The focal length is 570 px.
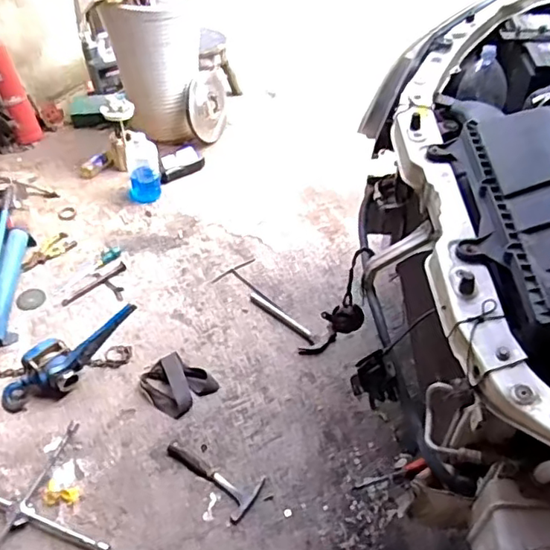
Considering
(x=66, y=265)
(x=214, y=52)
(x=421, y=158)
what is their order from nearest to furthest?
(x=421, y=158) → (x=66, y=265) → (x=214, y=52)

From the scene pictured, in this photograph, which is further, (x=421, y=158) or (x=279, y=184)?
(x=279, y=184)

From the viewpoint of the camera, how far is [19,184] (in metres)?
2.295

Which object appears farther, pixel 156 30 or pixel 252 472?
pixel 156 30

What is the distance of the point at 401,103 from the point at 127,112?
136.8 centimetres

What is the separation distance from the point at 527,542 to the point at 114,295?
4.974 ft

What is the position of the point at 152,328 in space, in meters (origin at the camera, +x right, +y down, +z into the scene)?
(-0.398, 0.176, 1.864)

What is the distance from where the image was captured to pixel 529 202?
90.0cm

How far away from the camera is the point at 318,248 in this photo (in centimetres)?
213.0

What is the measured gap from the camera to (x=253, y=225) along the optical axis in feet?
7.340

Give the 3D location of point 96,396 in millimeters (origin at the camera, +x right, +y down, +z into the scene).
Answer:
(-532, 363, 1703)

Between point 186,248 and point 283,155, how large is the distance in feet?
2.236

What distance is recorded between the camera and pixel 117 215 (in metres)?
2.209

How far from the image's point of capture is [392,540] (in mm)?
1392

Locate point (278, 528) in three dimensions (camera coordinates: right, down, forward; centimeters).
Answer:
(1.0, 65.3, 142.8)

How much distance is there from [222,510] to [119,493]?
0.288 m

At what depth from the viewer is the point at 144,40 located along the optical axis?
221.7 centimetres

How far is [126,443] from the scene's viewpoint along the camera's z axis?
1.603m

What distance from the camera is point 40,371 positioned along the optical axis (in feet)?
5.392

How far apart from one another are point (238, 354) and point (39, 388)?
0.589 meters

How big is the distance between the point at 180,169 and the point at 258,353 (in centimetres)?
91.5

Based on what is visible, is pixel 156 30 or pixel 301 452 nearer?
pixel 301 452

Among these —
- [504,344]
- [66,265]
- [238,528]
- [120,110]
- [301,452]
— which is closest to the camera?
[504,344]
